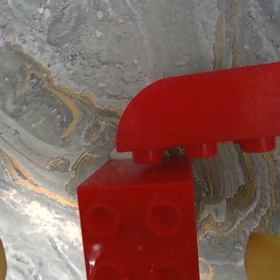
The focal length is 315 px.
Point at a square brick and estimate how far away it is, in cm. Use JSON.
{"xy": [142, 236], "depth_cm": 8.4}
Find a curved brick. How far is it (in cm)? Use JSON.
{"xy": [238, 107], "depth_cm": 8.2}
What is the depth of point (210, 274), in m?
0.121
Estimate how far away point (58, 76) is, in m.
0.123
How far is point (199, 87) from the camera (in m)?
0.083
